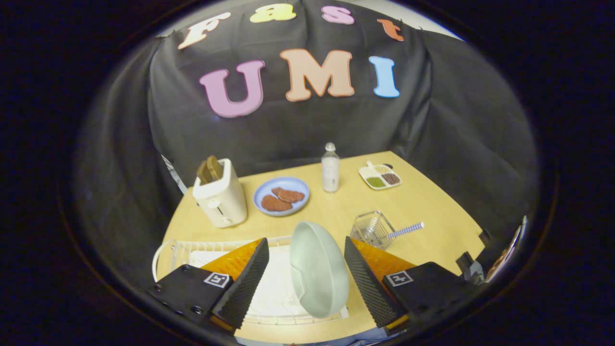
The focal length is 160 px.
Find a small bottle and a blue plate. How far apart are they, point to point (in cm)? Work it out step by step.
Small bottle: at (329, 160), depth ≈ 51.3 cm
Blue plate: at (289, 183), depth ≈ 63.9 cm
Offset across the image ≈ 17.5 cm
Depth offset = 63.9 − 51.3 = 12.6 cm
Distance = √(offset across the image² + depth offset²) = √(17.5² + 12.6²) = 21.6 cm
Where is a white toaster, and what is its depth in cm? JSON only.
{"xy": [218, 195], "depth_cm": 37.3}
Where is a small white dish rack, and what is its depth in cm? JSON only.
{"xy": [197, 253], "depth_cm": 35.8}
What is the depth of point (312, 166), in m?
0.763
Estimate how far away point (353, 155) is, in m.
0.914
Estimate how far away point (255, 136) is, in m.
0.717
